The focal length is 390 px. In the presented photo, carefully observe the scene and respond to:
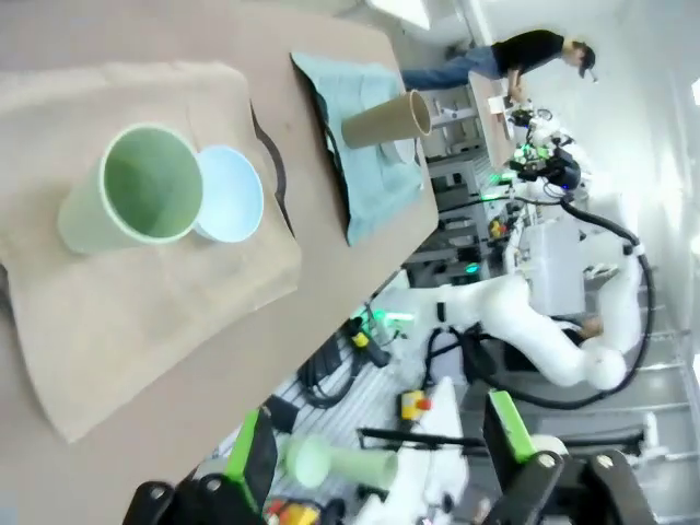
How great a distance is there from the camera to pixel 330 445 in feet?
2.732

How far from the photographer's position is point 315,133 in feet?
2.200

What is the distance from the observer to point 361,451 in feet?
2.813

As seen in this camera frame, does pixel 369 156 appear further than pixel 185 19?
Yes

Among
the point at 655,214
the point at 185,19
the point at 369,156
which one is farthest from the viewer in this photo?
the point at 655,214

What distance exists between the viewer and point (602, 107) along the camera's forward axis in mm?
3508

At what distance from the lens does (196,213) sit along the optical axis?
27.4 cm

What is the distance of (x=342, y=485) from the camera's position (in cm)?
91.4

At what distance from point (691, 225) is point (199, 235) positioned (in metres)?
4.721

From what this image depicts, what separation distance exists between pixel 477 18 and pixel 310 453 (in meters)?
3.769

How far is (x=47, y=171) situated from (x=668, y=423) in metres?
4.397

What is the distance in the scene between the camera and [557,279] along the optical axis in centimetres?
241.5

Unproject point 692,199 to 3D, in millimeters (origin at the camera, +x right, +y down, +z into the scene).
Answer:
(3516, -887, 2990)

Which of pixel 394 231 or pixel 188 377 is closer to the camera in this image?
pixel 188 377

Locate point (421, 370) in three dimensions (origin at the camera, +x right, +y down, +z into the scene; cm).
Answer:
(23.6, 31.0, 139.3)

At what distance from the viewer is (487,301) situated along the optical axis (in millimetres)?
1002

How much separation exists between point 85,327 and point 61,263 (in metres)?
0.067

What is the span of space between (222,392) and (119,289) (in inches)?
7.60

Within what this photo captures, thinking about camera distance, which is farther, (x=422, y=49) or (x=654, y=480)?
(x=422, y=49)

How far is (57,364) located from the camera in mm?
287

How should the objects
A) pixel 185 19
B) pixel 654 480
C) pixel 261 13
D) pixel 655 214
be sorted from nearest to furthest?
pixel 185 19, pixel 261 13, pixel 654 480, pixel 655 214

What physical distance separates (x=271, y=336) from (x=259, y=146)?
280 millimetres

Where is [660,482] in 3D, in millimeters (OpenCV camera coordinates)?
(2475, 1617, 2236)
